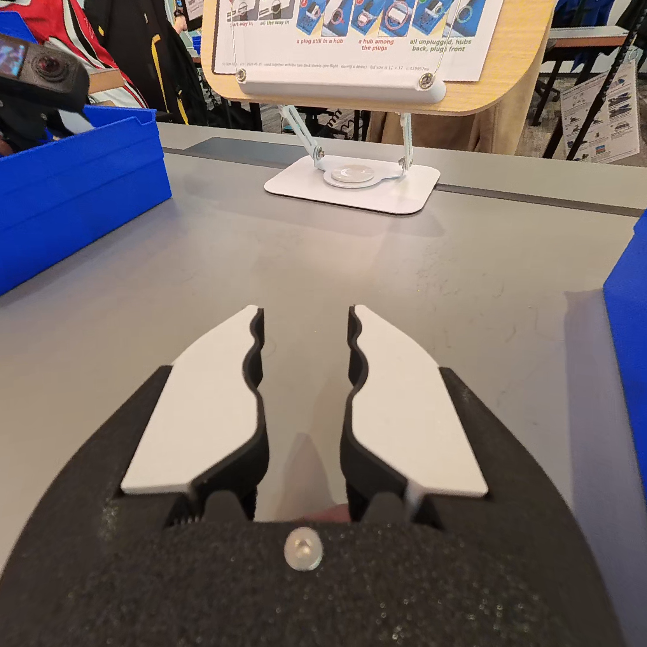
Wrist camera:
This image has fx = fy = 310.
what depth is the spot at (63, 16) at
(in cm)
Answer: ~90.1 centimeters
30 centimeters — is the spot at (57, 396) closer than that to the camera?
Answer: Yes
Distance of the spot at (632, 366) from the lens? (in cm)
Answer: ~20.7 centimeters
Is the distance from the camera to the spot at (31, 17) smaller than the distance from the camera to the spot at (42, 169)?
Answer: No
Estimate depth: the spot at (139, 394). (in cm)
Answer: ~7.9 centimeters
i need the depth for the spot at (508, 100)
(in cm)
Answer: ~117.9 centimeters
